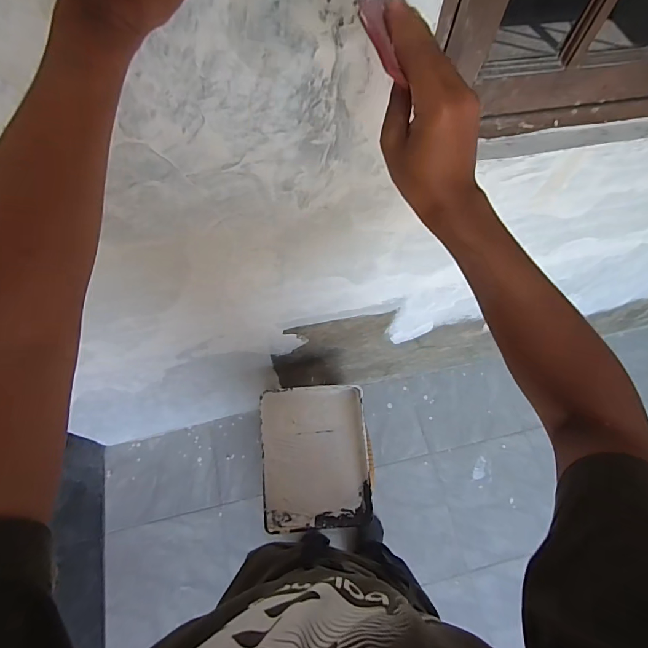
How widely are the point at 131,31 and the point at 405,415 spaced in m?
1.475

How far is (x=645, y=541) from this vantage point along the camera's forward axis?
0.234 m

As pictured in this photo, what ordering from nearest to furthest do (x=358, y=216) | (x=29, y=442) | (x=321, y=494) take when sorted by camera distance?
(x=29, y=442)
(x=358, y=216)
(x=321, y=494)

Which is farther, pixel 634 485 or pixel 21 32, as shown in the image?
pixel 21 32

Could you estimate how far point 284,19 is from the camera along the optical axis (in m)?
0.344

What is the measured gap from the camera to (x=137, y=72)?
354 mm

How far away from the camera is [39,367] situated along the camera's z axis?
233 mm

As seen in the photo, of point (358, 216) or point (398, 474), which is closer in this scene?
point (358, 216)

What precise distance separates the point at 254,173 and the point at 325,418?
75.8 centimetres

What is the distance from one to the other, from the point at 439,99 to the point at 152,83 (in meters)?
0.266

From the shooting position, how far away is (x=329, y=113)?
1.426ft

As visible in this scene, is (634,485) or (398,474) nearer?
(634,485)

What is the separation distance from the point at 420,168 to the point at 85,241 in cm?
25.0

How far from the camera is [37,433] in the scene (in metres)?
0.228

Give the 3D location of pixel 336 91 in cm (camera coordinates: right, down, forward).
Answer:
(1.3, -24.3, 41.3)

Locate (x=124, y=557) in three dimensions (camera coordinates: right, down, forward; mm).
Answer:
(-649, 758, 1284)

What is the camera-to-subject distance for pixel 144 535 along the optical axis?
4.336ft

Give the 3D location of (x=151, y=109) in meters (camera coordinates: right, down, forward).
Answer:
(-0.168, -0.210, 0.386)

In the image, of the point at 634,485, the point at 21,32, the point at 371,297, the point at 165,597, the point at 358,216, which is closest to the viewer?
the point at 634,485

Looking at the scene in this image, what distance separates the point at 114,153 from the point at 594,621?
55.5 cm

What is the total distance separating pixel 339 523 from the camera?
3.234 feet

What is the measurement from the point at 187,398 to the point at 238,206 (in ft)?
2.836

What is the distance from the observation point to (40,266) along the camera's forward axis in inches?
9.55
